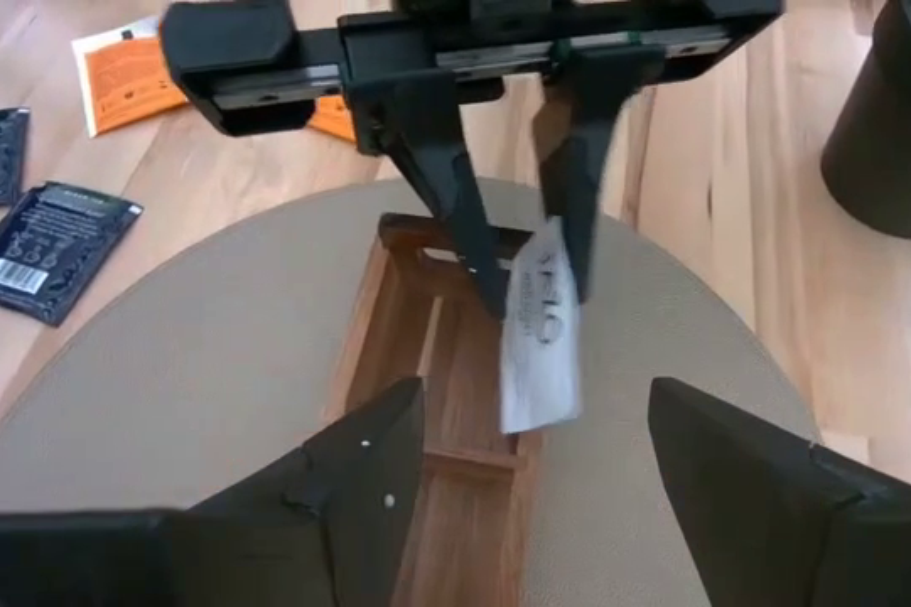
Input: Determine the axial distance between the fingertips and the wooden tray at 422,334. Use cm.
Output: Approx. 13.3 cm.
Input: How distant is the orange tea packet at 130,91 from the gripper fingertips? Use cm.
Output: Approx. 35.4 cm.
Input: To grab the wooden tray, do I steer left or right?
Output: Left.
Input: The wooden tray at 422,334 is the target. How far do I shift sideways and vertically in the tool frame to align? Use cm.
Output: 4.2 cm left, then 4.4 cm down.
